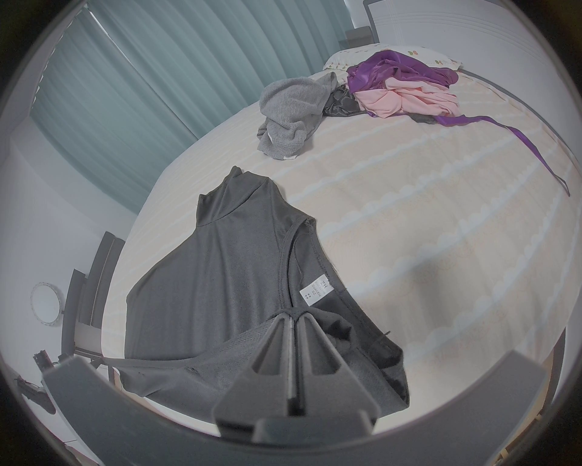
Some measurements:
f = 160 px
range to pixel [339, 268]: 16.3 centimeters.
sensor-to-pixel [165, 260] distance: 31.8 centimeters.
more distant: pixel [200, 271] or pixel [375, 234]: Pixel [200, 271].
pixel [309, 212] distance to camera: 21.5 centimeters.
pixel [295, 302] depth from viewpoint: 16.0 centimeters.
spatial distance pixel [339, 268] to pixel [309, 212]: 8.8 centimeters.
